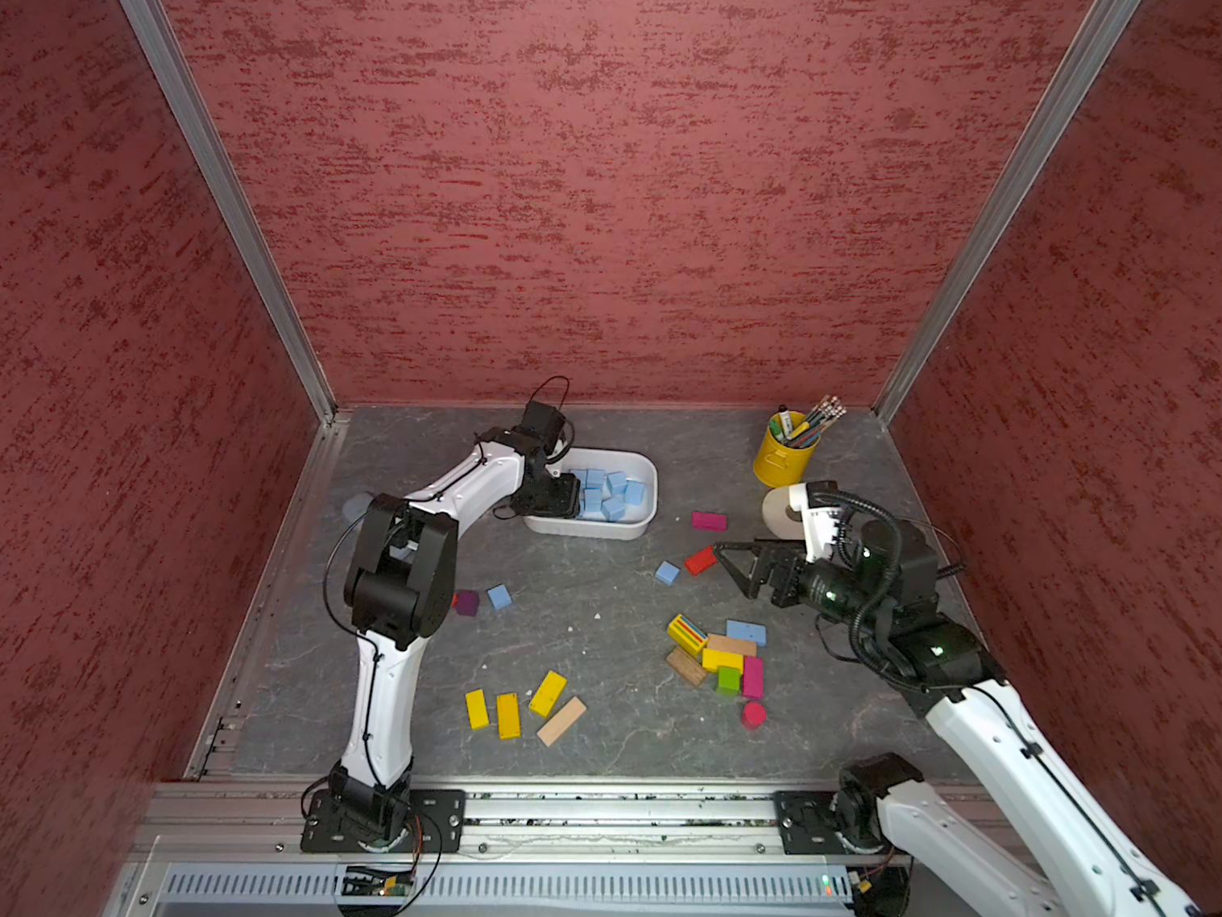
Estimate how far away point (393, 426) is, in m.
1.206
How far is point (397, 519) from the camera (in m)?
0.600
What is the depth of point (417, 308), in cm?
106.8
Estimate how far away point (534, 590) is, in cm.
97.8
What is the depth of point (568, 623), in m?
0.934
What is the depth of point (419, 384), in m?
1.226
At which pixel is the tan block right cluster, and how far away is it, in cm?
(731, 646), 90.3 cm
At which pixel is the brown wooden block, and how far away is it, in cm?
(681, 660), 88.4 cm
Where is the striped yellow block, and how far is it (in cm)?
(681, 628), 90.2 cm
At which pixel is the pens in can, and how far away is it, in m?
(797, 430), 1.026 m
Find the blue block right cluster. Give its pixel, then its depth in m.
(736, 630), 0.923 m
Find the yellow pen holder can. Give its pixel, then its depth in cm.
(789, 442), 105.0 cm
